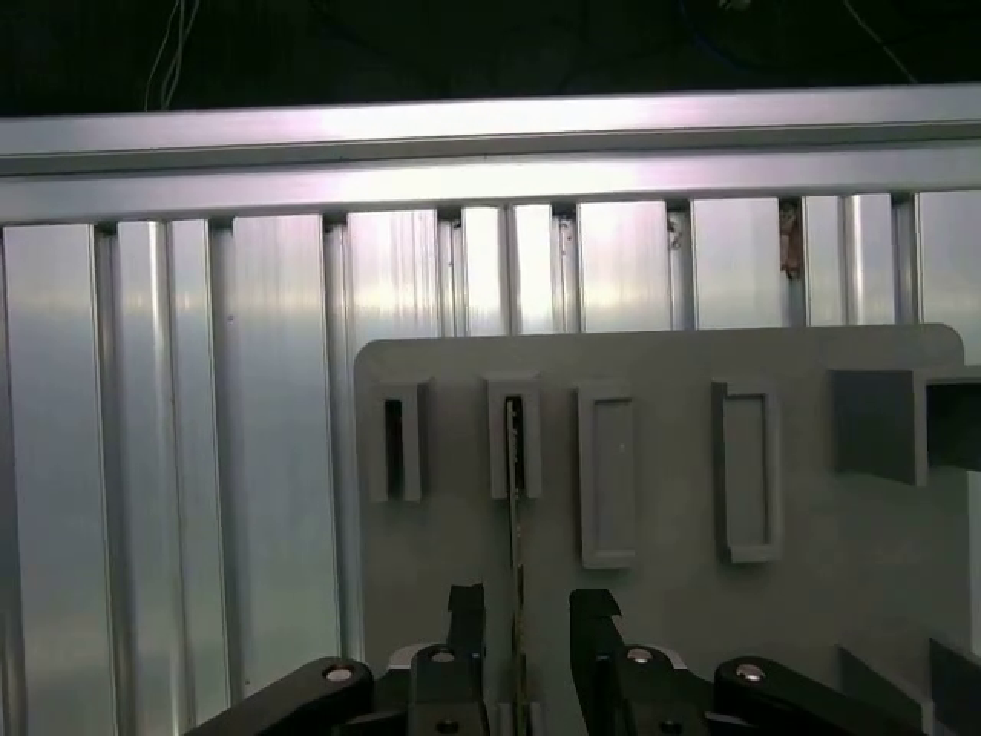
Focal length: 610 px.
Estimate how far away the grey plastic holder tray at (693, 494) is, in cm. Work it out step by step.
Physical size ≈ 20.6 cm
Edge pixels: (364, 542), (966, 521)
Size in the image = sqrt((966 - 364)^2 + (542 - 521)^2) = 602 px
Depth = focal length * physical size / size in the image = 610 * 20.6 / 602 = 20.9 cm
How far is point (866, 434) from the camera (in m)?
0.187
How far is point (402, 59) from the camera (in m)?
1.030
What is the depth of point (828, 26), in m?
1.044
